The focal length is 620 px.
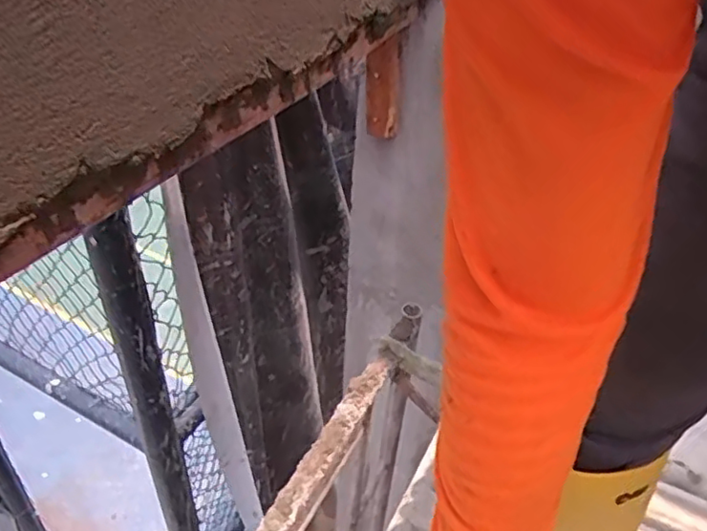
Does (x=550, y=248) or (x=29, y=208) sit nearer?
(x=550, y=248)

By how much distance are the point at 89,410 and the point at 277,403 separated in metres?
0.526

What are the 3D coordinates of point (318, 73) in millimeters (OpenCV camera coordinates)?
(-45, -247, 791)

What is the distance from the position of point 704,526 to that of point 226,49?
3.104ft

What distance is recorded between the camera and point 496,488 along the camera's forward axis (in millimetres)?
363

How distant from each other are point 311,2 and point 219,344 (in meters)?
1.047

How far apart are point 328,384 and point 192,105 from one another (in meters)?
1.581

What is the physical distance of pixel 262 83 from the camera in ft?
2.215

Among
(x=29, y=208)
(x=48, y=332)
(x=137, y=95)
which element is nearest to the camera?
(x=29, y=208)

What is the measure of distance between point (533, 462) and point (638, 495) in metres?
0.364

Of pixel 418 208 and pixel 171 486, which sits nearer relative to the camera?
pixel 418 208

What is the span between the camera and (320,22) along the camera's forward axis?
0.717 metres

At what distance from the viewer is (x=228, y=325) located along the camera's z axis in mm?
1515

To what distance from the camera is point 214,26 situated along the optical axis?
564 millimetres

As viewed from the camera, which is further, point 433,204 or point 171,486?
point 171,486

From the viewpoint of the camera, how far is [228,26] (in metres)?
0.582

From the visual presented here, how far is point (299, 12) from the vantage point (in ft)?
2.206

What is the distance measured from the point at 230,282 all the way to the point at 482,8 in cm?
123.7

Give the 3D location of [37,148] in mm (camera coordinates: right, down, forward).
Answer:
(-234, -87, 456)

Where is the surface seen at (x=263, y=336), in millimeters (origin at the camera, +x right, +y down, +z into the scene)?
(-240, 189, 1637)

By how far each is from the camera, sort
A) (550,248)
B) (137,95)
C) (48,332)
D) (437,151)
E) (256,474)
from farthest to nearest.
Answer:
1. (256,474)
2. (48,332)
3. (437,151)
4. (137,95)
5. (550,248)

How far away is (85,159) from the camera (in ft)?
1.625

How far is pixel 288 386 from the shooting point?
1835 mm
